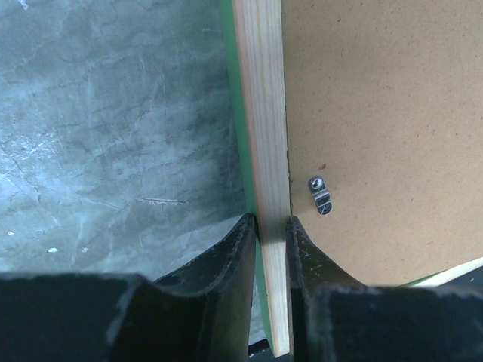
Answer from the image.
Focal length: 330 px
How far must the arm move sideways so the gripper is aligned with the board @ 445,92? Answer in m.
0.082 m right

Forward distance along the tool axis, fingertips to the small metal clip @ 318,190? Answer in m.
0.015 m

Would you say the small metal clip @ 318,190 is left or right of the gripper?
Right

Find the left/right offset of the wood strip @ 256,14 relative to the tips of the gripper. Answer in m.
0.004 m left

How far away does the wood strip @ 256,14 sit from the point where this was shot? Answer in m.
0.106 m

Along the approach direction, how far is the board @ 445,92 past the fingertips? Answer in m.
0.052 m

